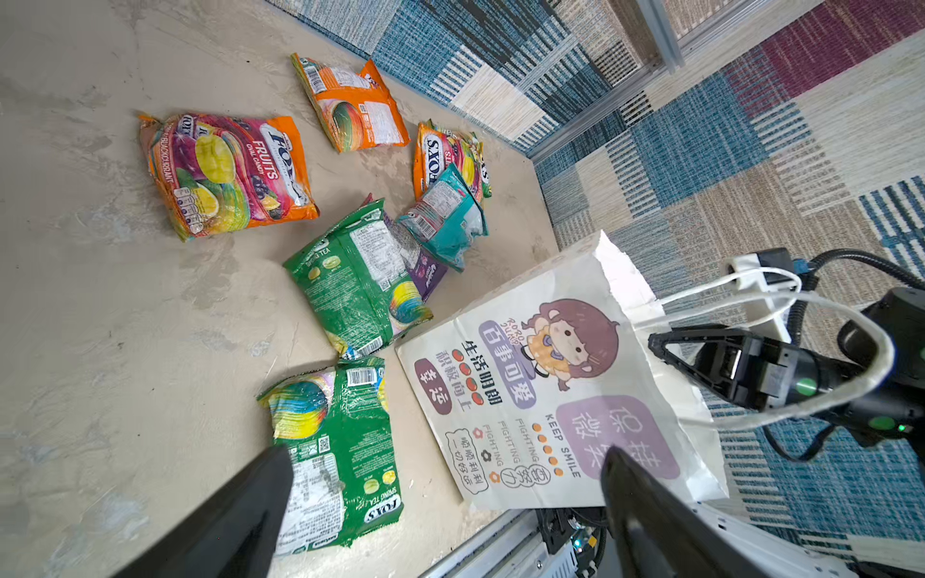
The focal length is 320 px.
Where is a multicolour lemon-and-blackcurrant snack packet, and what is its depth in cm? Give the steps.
Location: (226, 165)
Opposite edges: (154, 180), (303, 154)
Span in pixels = √((303 − 154)² + (180 − 154)²) = 151 px
True span ≈ 15.2 cm
Distance = focal length × true span ÷ span in pixels = 320 × 15.2 ÷ 151 = 32.2 cm
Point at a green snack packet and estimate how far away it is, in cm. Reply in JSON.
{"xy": [329, 408], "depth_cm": 32.2}
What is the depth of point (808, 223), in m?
0.582
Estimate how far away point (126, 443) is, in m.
0.238
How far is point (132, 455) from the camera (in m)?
0.239
